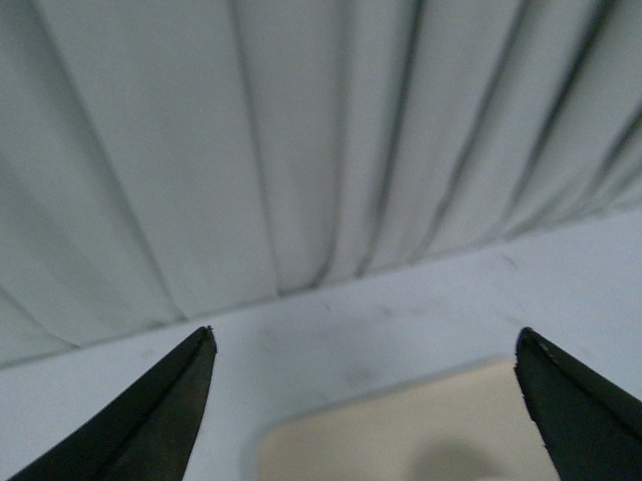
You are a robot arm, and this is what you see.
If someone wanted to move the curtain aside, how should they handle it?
Gather the folds and slide gently.
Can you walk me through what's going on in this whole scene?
Two dark gripper fingers reach in from the lower corners over a pale grey-white surface. A flat beige shape with a rounded corner lies between them, with a shadow and a bit of something whitish at the bottom edge. Behind it all, a pale curtain hangs in soft vertical folds, and most of the view is out of focus.
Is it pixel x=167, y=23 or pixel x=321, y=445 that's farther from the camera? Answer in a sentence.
Of pixel x=167, y=23 and pixel x=321, y=445, the one with the larger depth is pixel x=321, y=445.
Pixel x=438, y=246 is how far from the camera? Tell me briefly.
Measured from the camera, pixel x=438, y=246 is 471 millimeters away.
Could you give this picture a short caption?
A blurry gripper's-eye view of a pale tabletop in front of a hanging curtain.
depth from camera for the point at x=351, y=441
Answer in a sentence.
Looking through the camera, the point at x=351, y=441 is about 336 millimeters away.
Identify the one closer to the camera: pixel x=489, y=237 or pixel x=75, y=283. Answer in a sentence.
Comparing pixel x=489, y=237 with pixel x=75, y=283, the nearer to the camera is pixel x=75, y=283.
